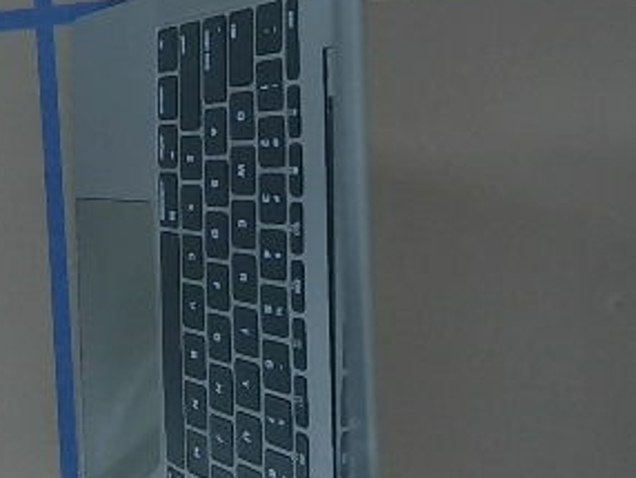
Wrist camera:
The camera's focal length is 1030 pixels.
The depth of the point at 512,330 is 44 cm.
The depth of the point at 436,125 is 44 cm.
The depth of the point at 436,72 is 44 cm.
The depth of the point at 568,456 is 44 cm.
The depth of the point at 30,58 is 50 cm.
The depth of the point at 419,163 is 44 cm.
